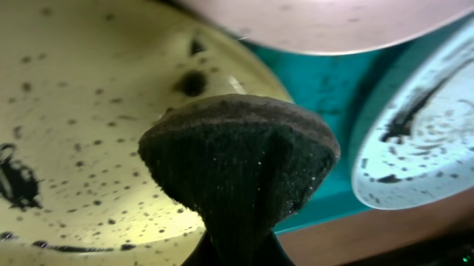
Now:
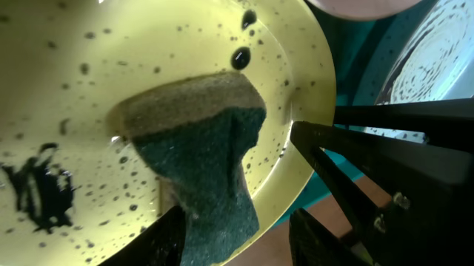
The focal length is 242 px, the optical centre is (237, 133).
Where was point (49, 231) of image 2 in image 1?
[24, 210]
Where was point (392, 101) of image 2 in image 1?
[415, 135]
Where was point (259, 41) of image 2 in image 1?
[213, 68]
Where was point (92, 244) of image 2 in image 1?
[65, 225]
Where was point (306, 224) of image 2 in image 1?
on the gripper
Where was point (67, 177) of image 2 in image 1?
[30, 172]
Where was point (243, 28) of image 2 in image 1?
[189, 55]
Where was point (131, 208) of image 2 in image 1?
[96, 202]
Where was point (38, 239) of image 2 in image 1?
[14, 214]
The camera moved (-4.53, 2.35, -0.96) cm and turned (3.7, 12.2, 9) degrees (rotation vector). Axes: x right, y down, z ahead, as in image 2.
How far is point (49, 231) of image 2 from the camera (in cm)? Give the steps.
In image 1: (24, 210)
Lens distortion: small
With the camera's turn undone = (24, 210) rotated by (-3.7, -12.2, -9) degrees = (-78, 298)
Disparity in x = -78 − 49 = -127 px
Pixels from centre = -78 − 237 = -315 px
Depth = (focal length × move right − pixels from centre × move ahead) ÷ disparity = (242 × (-4.53) − (-315) × (-0.96)) ÷ (-127) = (-1096.26 − 302.4) ÷ (-127) = -1398.66 ÷ (-127) = 11.0 cm
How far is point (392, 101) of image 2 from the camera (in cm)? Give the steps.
In image 1: (415, 135)
Lens distortion: small
With the camera's turn undone = (415, 135) rotated by (-3.7, -12.2, -9) degrees = (345, 129)
Disparity in x = 345 − 392 = -47 px
Pixels from centre = 345 − 237 = 108 px
Depth = (focal length × move right − pixels from centre × move ahead) ÷ disparity = (242 × (-4.53) − 108 × (-0.96)) ÷ (-47) = (-1096.26 − (-103.68)) ÷ (-47) = -992.58 ÷ (-47) = 21.1 cm
